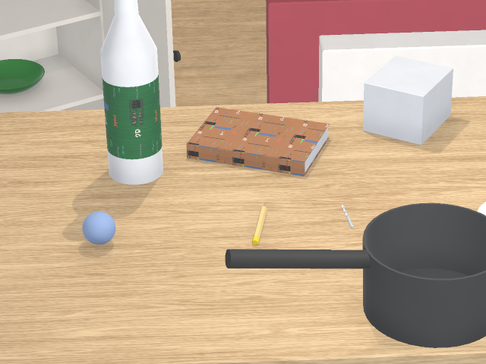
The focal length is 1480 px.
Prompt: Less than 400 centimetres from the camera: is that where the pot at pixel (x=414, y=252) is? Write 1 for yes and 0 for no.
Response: 1

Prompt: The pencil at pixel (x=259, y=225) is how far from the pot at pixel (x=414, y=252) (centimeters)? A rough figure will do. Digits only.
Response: 22

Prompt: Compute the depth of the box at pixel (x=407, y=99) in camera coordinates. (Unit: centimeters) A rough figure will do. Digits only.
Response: 211

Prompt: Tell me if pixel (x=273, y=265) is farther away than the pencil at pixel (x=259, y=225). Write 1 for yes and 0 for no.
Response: 0

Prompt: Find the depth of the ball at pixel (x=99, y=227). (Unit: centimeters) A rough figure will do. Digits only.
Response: 189

